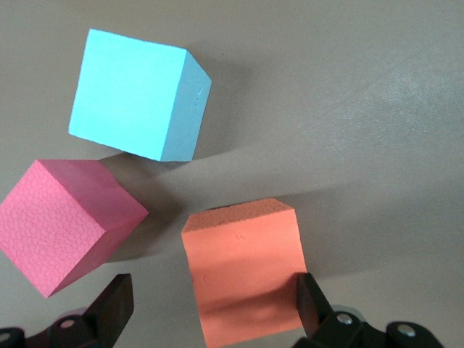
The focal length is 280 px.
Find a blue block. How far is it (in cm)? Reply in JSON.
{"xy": [142, 92], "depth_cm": 15.6}
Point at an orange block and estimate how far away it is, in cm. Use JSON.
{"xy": [245, 257], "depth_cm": 14.6}
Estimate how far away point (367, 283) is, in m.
0.20
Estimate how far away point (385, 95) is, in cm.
18.8
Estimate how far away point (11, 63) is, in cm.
22.8
